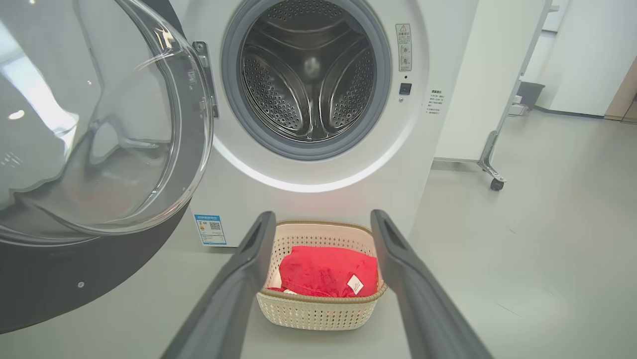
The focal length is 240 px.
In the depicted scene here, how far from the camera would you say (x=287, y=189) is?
23.49 inches

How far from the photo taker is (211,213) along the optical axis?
616 millimetres

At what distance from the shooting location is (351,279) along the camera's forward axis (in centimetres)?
50.8

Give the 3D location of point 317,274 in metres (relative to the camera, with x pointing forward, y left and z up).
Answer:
(0.526, 0.004, -0.182)

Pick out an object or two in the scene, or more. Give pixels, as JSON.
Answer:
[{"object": "open door", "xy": [99, 149]}]

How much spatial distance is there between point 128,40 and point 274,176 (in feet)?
1.20

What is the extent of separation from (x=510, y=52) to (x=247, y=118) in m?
1.13

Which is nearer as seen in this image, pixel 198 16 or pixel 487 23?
pixel 198 16

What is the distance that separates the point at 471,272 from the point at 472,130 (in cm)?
73.5

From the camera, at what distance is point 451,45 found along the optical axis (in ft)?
1.42

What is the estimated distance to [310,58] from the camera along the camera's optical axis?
734mm

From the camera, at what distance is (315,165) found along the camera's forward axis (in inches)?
22.86

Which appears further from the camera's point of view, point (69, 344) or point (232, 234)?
point (232, 234)

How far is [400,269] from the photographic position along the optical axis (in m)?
0.08

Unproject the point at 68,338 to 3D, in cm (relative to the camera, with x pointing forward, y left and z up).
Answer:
(39.3, 43.9, -25.9)

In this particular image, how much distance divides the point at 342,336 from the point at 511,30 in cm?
127.0

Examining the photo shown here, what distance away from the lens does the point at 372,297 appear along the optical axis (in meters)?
0.46

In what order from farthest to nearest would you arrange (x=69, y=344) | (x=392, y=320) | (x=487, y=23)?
1. (x=487, y=23)
2. (x=392, y=320)
3. (x=69, y=344)
